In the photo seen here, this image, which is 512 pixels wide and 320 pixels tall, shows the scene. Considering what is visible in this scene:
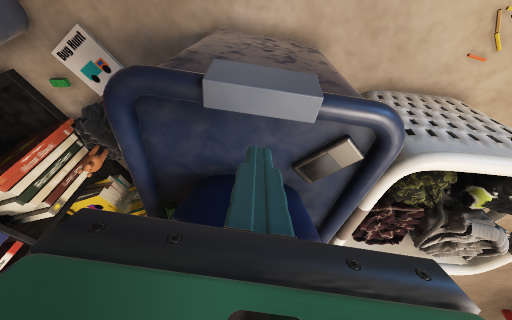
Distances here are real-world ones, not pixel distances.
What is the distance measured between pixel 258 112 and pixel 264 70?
55mm

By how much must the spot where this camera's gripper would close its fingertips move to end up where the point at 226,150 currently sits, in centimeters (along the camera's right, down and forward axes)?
(-4.7, -1.3, 12.4)

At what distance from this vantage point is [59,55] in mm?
609

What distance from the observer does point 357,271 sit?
0.227 feet

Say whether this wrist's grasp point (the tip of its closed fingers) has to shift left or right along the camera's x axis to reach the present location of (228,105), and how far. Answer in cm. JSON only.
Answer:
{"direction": "left", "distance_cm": 3.2}

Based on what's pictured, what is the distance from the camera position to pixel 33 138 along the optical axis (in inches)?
28.43

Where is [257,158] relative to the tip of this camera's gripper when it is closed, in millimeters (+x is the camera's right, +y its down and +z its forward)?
(0, 0, -33)

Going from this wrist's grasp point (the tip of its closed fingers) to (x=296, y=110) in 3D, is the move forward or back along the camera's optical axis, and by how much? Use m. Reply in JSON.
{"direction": "forward", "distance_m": 0.035}

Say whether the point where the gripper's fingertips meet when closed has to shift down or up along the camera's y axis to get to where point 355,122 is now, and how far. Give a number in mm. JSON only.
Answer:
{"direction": "up", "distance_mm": 43}

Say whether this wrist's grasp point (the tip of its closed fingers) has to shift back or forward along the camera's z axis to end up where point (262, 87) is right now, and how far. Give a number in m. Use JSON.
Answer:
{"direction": "forward", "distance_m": 0.021}

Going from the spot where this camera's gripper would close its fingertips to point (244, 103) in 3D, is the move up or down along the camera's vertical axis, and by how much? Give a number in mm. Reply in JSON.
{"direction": "up", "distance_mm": 61}

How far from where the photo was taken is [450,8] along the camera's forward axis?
1.608ft

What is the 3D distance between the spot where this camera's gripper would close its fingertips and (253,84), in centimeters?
8.2

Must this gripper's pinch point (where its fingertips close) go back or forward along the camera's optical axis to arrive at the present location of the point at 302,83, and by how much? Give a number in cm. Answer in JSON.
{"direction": "forward", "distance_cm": 4.0}

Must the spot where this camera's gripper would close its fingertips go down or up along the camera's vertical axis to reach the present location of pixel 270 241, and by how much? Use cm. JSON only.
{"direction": "down", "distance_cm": 2.9}

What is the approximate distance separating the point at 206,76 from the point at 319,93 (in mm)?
122

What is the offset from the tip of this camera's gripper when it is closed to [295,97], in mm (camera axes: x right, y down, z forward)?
(40, -65, 24)

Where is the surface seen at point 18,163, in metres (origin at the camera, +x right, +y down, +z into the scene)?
(-0.632, 0.009, 0.581)

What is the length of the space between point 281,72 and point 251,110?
6.3 cm

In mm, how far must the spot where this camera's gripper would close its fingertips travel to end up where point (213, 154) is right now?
148
